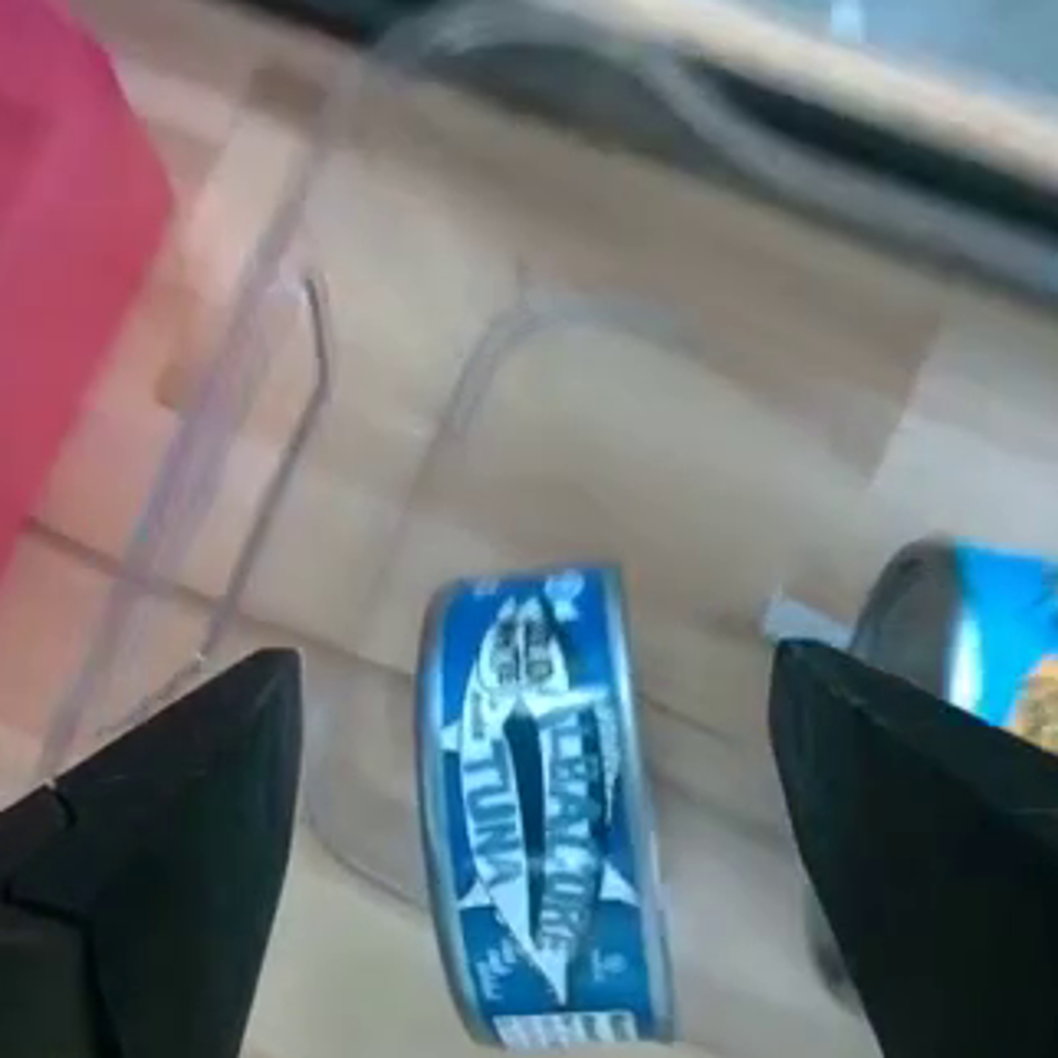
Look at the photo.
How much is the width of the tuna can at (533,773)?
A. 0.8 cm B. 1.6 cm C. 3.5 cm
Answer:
C
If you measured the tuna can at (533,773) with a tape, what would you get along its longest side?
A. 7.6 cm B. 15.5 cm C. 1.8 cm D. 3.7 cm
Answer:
A
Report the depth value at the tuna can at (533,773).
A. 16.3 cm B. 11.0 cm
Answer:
A
